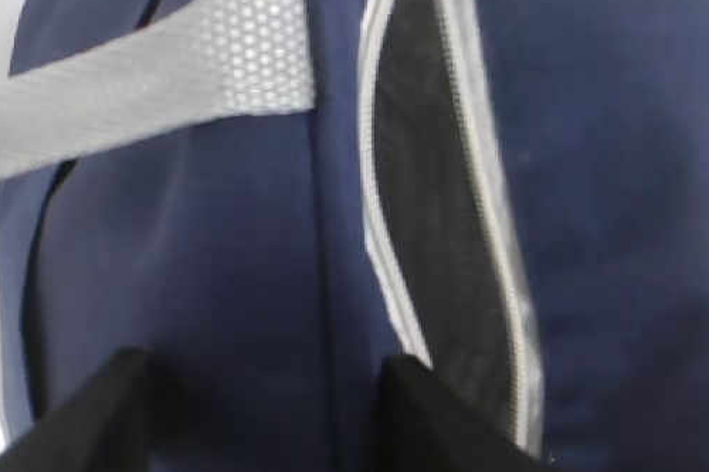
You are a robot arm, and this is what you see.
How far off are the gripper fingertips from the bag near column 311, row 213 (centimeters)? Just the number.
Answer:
4.4
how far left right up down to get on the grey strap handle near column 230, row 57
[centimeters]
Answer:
0.7 to the left, 6.5 up
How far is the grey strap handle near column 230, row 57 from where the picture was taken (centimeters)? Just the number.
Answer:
10.0
